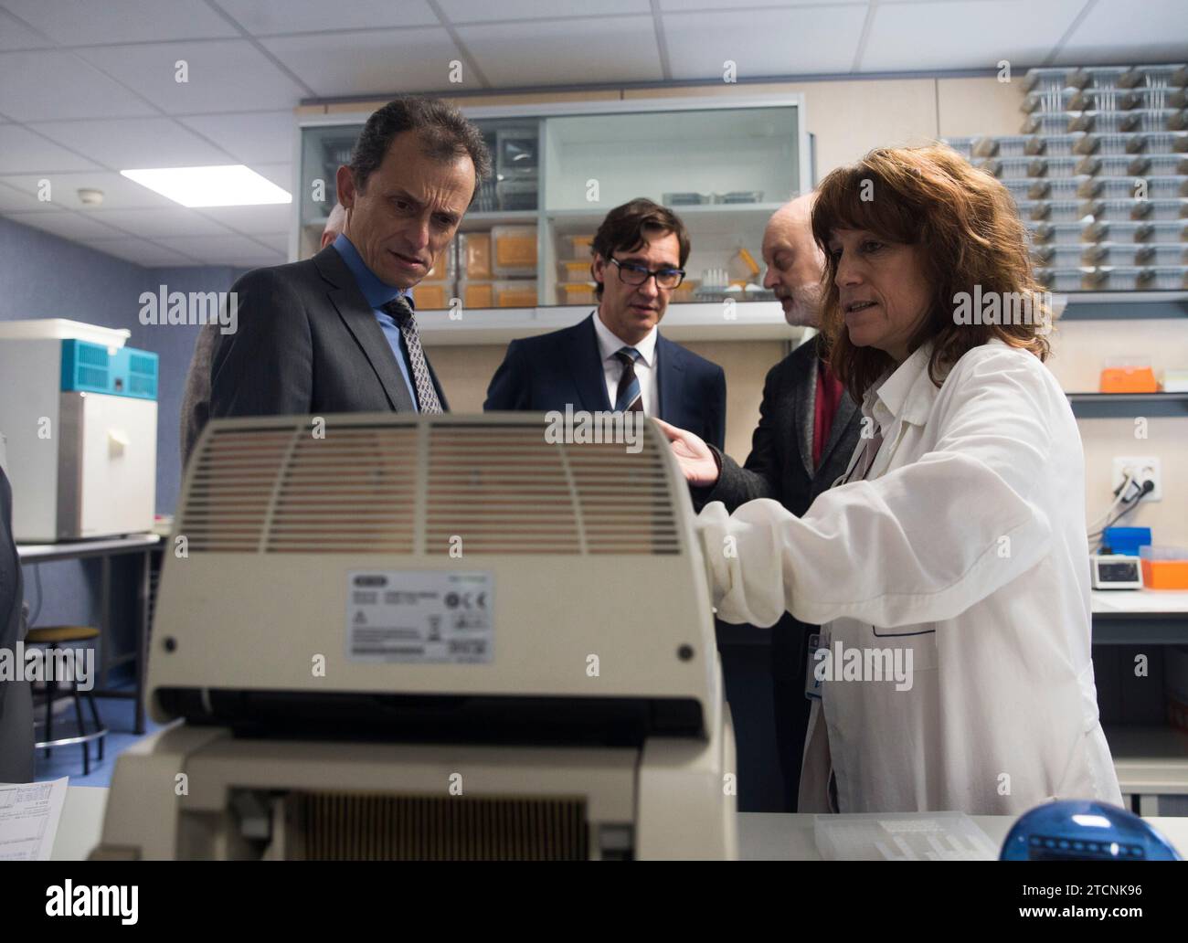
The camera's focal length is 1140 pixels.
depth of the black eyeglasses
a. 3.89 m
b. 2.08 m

b. 2.08 m

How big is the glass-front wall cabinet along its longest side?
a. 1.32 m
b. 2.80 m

a. 1.32 m

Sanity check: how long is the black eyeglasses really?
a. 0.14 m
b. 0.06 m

a. 0.14 m

